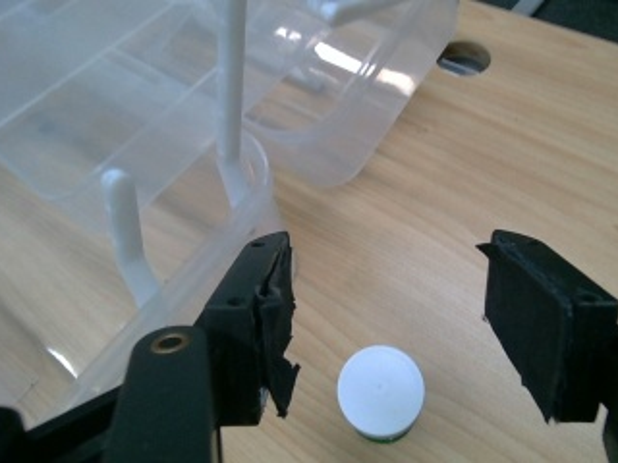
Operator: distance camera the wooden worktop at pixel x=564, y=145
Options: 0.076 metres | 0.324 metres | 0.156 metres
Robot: 0.324 metres
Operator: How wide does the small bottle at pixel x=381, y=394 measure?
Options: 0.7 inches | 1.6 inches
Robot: 1.6 inches
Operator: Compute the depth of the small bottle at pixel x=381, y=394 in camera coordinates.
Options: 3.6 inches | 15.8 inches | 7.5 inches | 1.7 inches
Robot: 7.5 inches
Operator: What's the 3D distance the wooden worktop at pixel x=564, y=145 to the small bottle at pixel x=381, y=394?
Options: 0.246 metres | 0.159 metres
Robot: 0.246 metres
